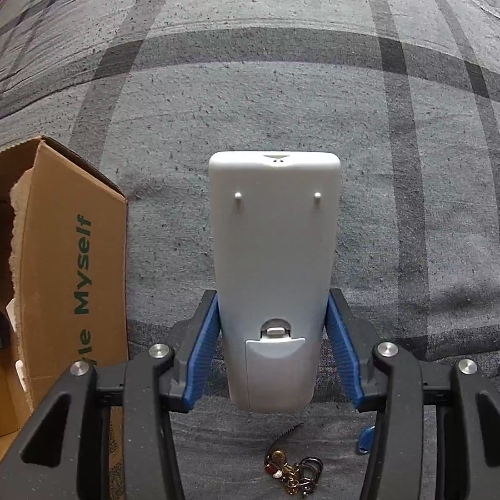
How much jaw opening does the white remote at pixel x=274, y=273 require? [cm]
About 4 cm.

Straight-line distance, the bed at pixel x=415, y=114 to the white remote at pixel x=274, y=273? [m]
About 0.22 m.

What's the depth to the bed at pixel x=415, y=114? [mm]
About 223 mm.

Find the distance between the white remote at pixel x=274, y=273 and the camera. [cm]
About 10 cm.

